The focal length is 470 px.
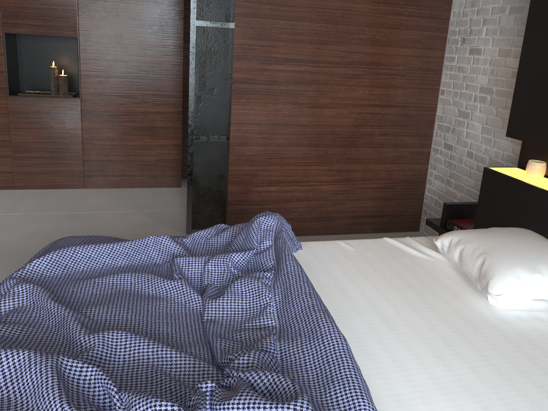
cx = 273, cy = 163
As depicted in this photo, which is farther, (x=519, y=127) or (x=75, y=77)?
(x=75, y=77)

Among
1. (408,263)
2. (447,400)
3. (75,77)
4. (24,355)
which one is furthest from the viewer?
(75,77)

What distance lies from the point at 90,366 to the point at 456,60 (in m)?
2.97

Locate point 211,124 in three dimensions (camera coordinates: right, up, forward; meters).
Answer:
(-0.42, 0.26, 3.17)

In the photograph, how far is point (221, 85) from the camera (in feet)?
10.2

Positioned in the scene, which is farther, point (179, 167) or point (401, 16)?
point (179, 167)

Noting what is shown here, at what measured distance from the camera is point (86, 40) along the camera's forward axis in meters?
3.89

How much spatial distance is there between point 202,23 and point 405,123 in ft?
5.20

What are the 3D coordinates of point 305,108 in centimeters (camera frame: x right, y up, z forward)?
(21, 37, 320)

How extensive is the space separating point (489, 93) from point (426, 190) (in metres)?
0.94

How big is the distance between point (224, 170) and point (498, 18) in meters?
1.98

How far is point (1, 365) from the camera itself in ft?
3.38

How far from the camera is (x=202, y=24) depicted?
9.83 ft

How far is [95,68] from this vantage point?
3959 millimetres

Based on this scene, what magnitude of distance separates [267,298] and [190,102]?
1.91 metres

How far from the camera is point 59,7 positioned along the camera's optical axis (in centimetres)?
378

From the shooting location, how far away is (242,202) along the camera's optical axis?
326 centimetres

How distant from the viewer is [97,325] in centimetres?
133

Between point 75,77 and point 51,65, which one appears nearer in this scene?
point 51,65

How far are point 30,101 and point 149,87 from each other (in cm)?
96

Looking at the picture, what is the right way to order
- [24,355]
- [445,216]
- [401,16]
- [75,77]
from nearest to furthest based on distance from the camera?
[24,355], [445,216], [401,16], [75,77]

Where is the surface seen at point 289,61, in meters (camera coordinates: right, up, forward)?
(0.10, 0.67, 3.10)

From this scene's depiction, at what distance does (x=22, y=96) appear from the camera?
389cm
